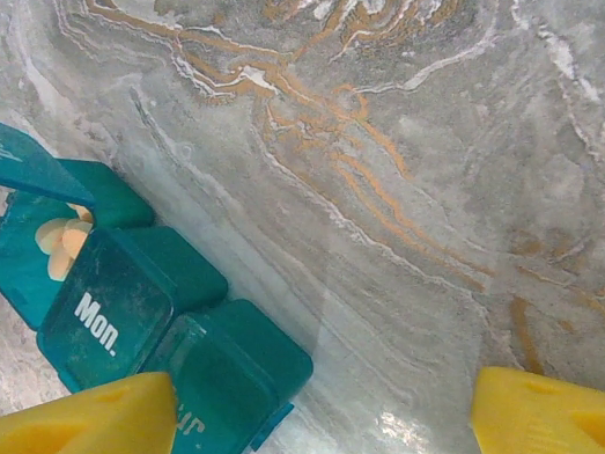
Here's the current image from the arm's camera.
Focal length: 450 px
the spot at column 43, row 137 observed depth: 14 cm
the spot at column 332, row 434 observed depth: 11 cm
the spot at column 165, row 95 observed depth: 12 cm
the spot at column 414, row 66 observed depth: 9 cm
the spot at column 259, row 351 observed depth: 10 cm
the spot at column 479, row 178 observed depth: 9 cm
